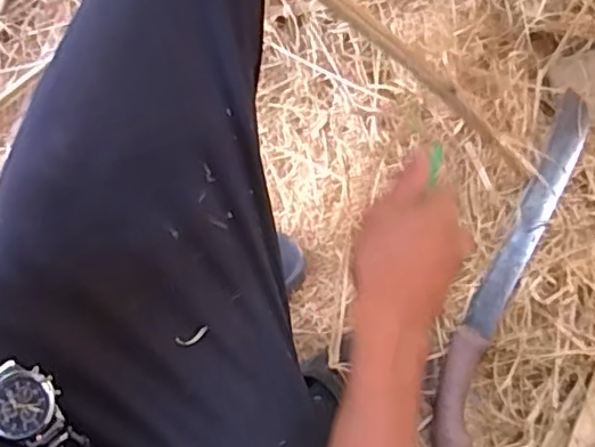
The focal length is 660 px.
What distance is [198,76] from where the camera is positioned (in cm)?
41.0

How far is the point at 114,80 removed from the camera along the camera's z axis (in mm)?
410

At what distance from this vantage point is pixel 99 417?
1.285 feet

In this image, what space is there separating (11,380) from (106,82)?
186mm

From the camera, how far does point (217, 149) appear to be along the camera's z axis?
0.41m

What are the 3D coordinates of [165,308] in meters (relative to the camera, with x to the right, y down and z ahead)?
(-0.078, 0.050, 0.399)

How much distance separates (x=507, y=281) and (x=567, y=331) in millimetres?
79

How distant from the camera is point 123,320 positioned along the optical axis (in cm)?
39.5

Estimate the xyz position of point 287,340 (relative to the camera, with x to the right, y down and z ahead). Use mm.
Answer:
(-6, 72, 415)

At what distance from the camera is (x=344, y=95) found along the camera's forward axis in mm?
823

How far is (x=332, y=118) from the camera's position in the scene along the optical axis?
2.694 feet

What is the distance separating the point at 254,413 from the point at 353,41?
56.9 centimetres

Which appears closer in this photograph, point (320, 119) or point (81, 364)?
point (81, 364)

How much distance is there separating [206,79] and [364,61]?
44.8 centimetres

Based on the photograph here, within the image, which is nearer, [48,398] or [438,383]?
[48,398]

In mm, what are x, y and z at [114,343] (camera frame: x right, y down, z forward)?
(-107, 70, 395)

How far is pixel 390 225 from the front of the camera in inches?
16.75

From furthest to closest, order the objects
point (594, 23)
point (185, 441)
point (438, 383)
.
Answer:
point (594, 23) → point (438, 383) → point (185, 441)

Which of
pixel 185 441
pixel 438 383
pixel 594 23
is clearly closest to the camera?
pixel 185 441

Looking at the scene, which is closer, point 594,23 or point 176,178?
point 176,178

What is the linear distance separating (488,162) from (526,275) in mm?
140

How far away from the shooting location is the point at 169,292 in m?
0.40

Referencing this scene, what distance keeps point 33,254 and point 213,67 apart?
0.16m
